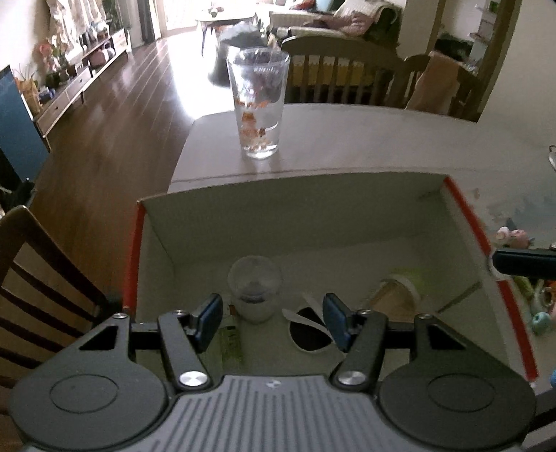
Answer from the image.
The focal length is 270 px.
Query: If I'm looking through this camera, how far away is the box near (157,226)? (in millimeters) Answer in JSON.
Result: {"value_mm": 212}
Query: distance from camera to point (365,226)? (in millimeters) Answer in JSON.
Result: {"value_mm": 268}
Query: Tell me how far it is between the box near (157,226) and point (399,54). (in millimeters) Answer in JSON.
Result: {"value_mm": 2244}
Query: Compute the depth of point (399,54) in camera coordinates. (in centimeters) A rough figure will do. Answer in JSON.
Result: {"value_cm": 166}
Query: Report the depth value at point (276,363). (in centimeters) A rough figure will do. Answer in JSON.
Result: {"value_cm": 22}
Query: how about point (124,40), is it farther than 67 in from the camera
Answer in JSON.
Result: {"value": true}
